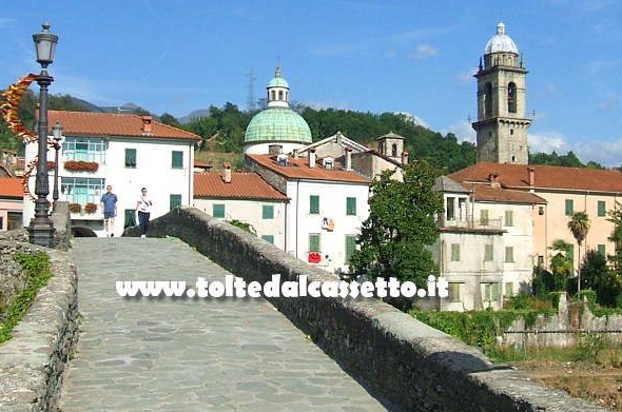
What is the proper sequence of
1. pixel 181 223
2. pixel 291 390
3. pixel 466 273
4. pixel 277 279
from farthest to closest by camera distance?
pixel 466 273
pixel 181 223
pixel 277 279
pixel 291 390

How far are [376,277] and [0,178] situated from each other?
28.7 metres

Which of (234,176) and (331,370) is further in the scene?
(234,176)

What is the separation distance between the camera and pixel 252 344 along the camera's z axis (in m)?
11.2

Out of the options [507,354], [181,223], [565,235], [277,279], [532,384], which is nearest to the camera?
[532,384]

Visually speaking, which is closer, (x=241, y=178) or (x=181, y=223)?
(x=181, y=223)

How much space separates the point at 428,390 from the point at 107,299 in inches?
303

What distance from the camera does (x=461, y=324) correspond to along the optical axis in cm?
4644

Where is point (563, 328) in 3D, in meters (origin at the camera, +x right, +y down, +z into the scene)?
(15.79, 7.65, 50.34)

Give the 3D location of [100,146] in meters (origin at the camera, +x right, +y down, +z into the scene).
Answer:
(-12.55, -3.53, 48.71)

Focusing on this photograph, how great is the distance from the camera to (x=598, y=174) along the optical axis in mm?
72190

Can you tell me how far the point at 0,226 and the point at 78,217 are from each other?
11.6 m

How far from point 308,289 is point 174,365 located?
2853 mm

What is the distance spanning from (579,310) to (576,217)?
1680 cm

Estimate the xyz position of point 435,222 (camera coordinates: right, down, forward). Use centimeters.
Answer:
(815, 110, 5265)

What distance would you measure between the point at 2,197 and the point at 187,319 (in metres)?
45.4

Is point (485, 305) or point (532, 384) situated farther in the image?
point (485, 305)

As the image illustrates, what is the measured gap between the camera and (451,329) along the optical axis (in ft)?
148

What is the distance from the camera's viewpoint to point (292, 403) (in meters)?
8.58

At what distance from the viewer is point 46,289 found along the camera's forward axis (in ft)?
34.9

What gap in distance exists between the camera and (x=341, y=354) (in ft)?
34.4

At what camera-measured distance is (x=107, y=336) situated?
36.7 feet

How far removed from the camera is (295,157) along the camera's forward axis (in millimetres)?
67261
